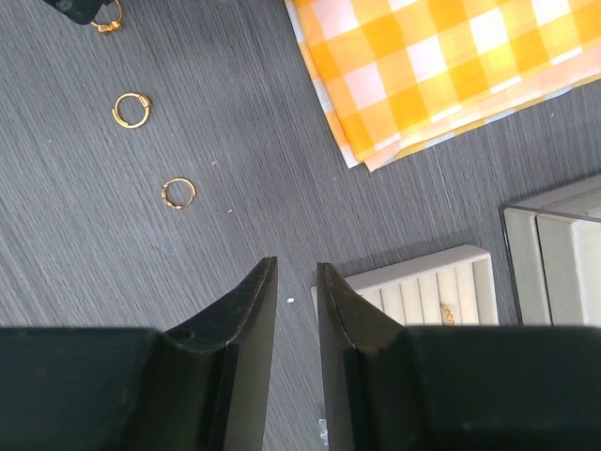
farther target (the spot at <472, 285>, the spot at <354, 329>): spot at <472, 285>
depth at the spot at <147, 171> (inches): 10
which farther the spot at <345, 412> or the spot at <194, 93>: spot at <194, 93>
